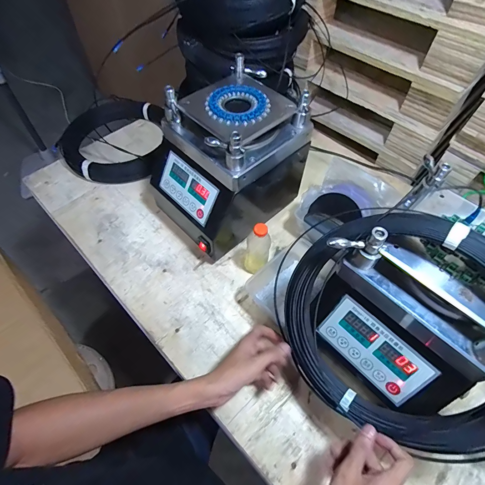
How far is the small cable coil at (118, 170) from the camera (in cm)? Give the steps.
Endpoints: (56, 142), (162, 142)
Physical size ≈ 30.2 cm
Apparent size = 162 − 56 = 106 px
Focal length ≈ 310 px
Distance from the camera = focal length × physical size / apparent size = 310 × 30.2 / 106 = 88.3 cm
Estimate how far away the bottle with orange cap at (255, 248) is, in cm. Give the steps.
Endpoints: (262, 222), (253, 273)
Physical size ≈ 10.8 cm
Apparent size = √((262 − 253)² + (273 − 222)²) = 52 px
Distance from the camera = focal length × physical size / apparent size = 310 × 10.8 / 52 = 64.4 cm
